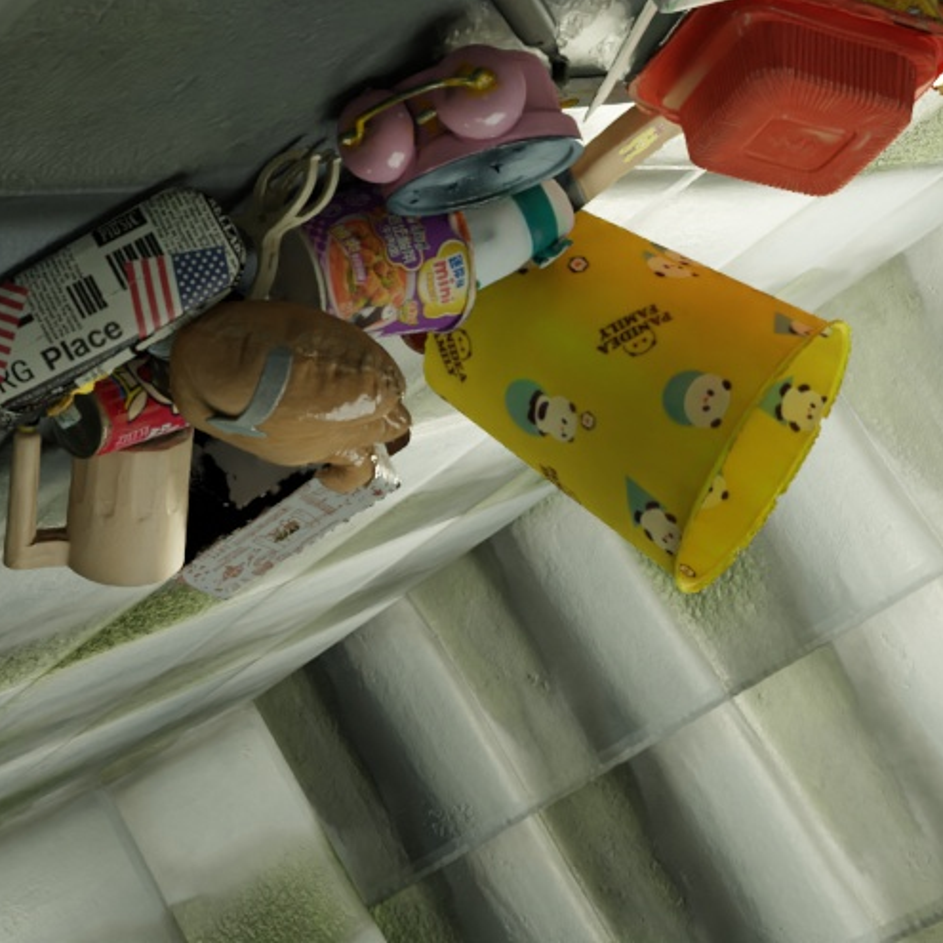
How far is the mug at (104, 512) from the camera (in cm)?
118.4
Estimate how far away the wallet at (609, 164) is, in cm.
128.8
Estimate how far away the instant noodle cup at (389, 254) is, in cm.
106.6
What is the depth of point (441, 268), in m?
1.171
